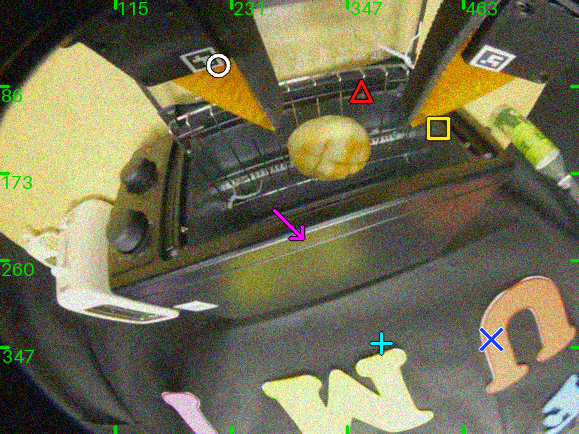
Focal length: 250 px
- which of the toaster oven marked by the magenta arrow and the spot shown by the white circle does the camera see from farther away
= toaster oven marked by the magenta arrow
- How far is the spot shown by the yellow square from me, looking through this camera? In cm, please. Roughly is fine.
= 18
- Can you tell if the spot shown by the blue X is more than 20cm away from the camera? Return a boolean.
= True
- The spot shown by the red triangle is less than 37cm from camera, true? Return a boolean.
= True
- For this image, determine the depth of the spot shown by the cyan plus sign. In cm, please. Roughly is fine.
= 44
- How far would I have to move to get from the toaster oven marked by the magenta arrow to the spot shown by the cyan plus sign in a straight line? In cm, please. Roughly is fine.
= 45
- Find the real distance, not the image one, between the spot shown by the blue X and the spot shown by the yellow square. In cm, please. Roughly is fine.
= 55
